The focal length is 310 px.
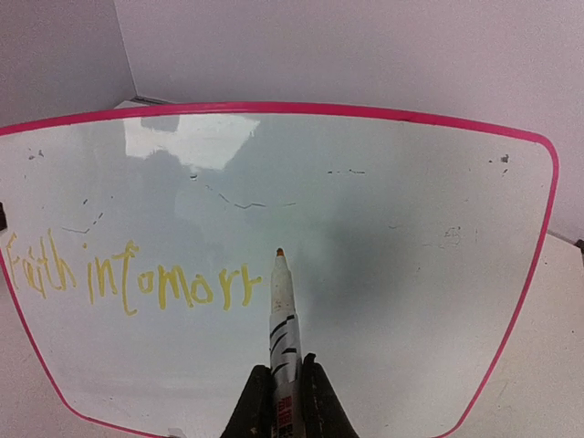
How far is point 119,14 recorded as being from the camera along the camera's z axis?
0.604m

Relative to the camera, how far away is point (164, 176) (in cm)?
16.8

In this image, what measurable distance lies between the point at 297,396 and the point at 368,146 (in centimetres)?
12.9

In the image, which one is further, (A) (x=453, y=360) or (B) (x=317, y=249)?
(A) (x=453, y=360)

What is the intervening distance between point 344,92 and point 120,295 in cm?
48.5

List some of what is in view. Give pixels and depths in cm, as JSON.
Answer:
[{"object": "marker", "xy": [283, 315], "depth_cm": 10.4}]

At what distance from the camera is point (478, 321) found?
201 mm

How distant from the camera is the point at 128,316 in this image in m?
0.200

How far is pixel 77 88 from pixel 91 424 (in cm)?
72.3

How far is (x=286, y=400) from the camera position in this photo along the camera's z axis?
0.076 meters

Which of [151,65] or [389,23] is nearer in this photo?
[389,23]

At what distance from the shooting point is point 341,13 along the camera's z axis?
0.414 metres

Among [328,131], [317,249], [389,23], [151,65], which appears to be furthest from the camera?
[151,65]

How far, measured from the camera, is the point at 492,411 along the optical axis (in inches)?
10.84

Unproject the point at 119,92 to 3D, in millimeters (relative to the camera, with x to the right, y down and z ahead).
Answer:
(-463, -361, 746)

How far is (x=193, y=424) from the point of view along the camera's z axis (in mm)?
240

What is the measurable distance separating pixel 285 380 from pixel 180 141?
0.131m

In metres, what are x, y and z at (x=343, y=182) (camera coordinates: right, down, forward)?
(0.032, -0.021, 0.168)
